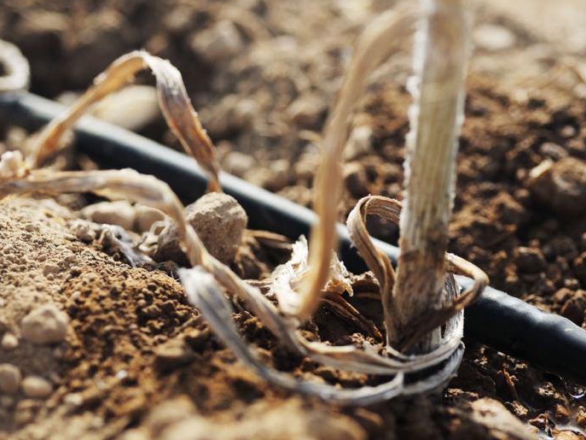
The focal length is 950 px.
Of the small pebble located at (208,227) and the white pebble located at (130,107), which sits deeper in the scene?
white pebble

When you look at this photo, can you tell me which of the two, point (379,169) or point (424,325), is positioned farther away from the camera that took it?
point (379,169)

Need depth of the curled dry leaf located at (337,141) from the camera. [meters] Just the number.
0.233

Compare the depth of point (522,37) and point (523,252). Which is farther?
point (522,37)

